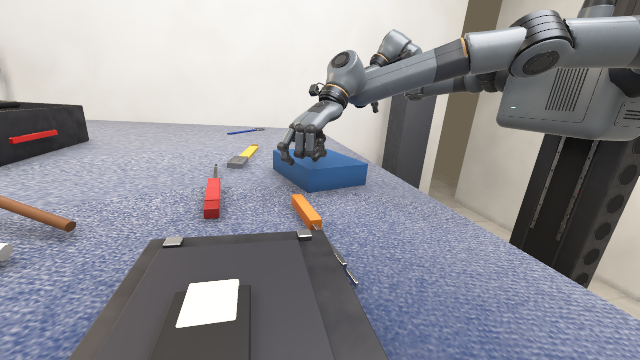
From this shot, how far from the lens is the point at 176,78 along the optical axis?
1678mm

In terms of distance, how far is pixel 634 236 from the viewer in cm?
139.3

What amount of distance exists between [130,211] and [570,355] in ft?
2.05

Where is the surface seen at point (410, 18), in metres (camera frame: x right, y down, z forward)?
(0.665, -1.186, 1.902)

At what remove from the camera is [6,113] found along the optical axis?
0.65 m

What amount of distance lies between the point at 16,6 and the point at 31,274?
2009mm

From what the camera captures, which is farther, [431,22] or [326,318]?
[431,22]

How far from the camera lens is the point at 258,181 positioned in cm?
66.8

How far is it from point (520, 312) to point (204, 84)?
1913mm

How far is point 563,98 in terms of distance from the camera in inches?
25.43

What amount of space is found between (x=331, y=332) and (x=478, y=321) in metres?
0.18

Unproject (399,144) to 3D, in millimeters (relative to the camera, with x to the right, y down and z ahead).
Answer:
(549, -245, 1787)

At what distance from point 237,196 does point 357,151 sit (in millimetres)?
1667

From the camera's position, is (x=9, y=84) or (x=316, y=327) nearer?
(x=316, y=327)

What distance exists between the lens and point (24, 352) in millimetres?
214

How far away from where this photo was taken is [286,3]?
1690 mm

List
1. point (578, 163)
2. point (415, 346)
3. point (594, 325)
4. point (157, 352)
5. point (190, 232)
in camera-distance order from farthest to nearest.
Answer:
1. point (578, 163)
2. point (190, 232)
3. point (594, 325)
4. point (415, 346)
5. point (157, 352)

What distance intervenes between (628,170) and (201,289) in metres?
1.06

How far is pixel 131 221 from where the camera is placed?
0.43 meters

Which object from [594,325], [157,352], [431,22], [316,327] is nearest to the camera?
[157,352]

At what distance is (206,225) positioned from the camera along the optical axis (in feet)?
1.42

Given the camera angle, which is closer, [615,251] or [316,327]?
[316,327]

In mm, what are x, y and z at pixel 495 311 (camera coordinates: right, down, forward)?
(199, 149, 294)
